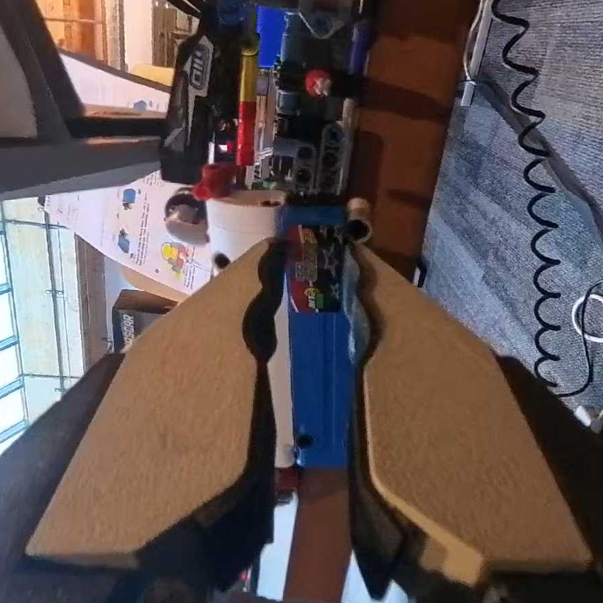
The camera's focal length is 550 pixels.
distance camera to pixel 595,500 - 7.0 centimeters
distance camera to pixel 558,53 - 136.6 centimeters
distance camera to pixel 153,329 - 10.1 centimeters
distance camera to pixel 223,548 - 7.1 centimeters
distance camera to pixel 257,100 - 17.9 centimeters
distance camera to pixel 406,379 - 8.9 centimeters
